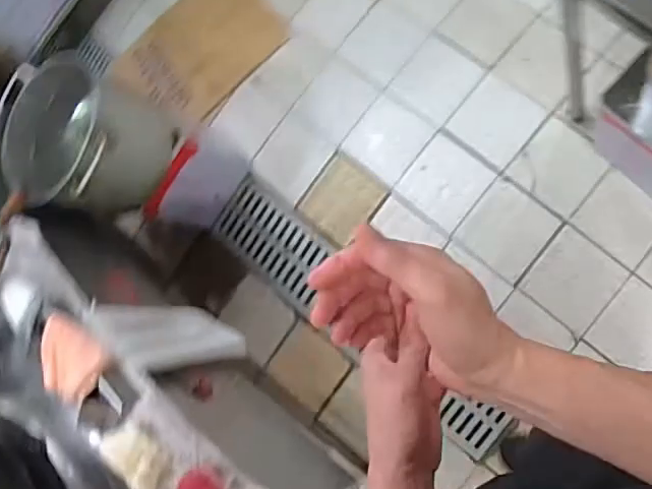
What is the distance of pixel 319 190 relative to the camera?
5.484 ft

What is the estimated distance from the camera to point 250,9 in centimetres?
182.8

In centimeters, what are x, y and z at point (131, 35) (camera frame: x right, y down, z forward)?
(-68.1, -68.1, 193.7)

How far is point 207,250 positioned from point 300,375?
436 millimetres

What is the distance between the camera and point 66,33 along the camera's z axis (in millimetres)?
1947

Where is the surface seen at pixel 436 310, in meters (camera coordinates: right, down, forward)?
(0.071, 0.042, 0.393)

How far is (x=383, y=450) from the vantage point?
46.7 cm

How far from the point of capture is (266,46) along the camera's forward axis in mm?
1784

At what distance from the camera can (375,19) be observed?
1.669 metres

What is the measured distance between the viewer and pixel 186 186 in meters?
1.794

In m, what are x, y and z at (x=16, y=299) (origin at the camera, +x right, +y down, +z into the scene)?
(-0.541, 0.073, 0.977)

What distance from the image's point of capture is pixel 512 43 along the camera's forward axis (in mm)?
1508

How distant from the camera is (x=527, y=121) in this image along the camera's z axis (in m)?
1.484
